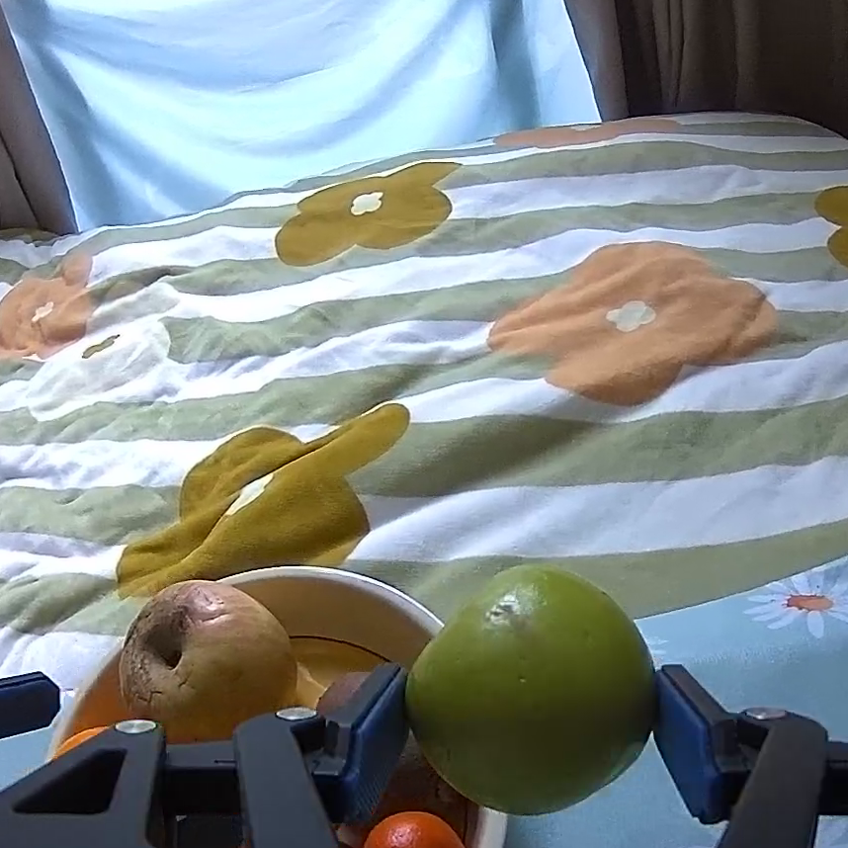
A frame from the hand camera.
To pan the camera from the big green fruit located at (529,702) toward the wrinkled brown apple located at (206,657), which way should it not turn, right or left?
right
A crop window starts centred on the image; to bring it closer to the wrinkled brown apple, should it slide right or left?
left
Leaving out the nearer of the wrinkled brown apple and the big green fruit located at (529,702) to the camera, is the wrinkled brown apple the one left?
yes
